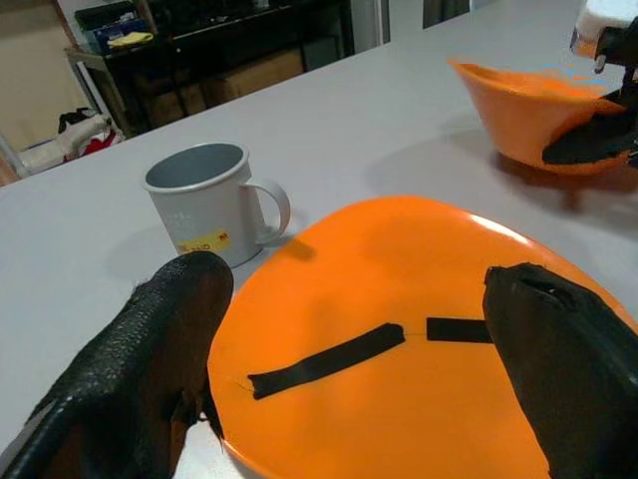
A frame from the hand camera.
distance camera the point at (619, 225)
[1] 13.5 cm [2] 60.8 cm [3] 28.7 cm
[3]

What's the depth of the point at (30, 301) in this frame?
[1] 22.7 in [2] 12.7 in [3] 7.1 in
[2]

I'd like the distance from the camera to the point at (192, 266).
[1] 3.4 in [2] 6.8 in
[1]

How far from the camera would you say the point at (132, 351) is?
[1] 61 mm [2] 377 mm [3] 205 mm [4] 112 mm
[1]

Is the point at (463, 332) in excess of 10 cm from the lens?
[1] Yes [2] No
[1]

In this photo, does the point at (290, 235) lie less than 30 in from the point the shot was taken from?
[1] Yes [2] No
[1]

